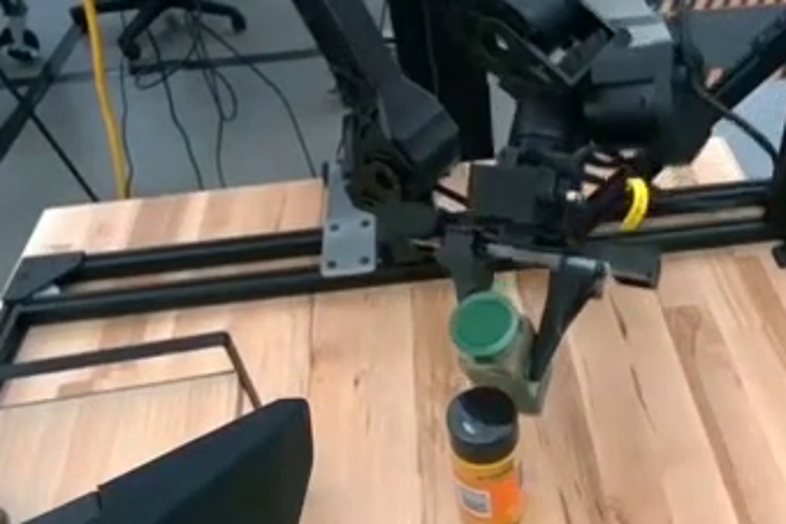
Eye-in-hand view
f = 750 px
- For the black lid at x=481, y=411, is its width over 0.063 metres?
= no
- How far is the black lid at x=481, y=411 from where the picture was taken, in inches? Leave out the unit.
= 18.4
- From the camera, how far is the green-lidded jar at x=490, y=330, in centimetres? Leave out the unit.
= 47.7
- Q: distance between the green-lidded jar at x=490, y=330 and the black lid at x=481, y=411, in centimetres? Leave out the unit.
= 5.1
